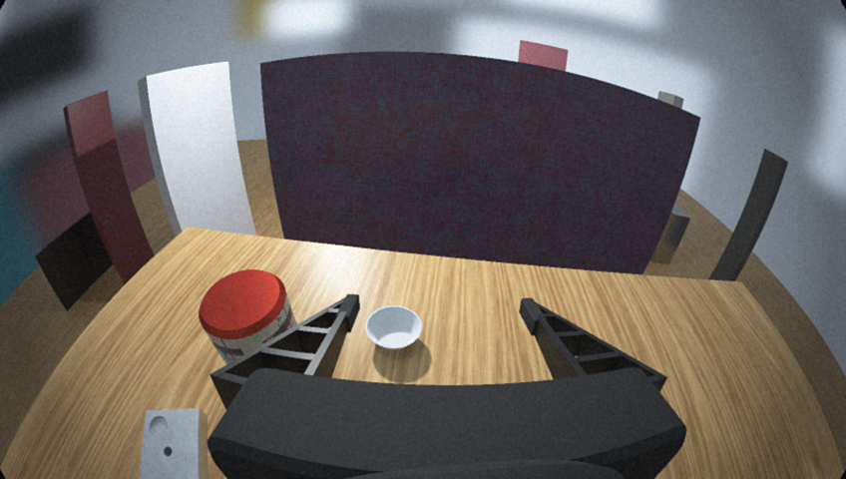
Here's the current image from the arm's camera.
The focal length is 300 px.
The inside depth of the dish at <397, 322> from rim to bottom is 0.016 meters.
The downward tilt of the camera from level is 33°.
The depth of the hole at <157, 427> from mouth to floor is 0.004 meters.
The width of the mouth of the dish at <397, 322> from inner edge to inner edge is 0.055 meters.
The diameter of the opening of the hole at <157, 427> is 0.025 meters.
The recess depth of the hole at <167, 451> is 0.010 meters.
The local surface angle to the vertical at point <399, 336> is 90°.
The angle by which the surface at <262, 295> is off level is 0°.
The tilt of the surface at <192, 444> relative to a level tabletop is 1°.
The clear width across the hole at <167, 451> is 0.010 meters.
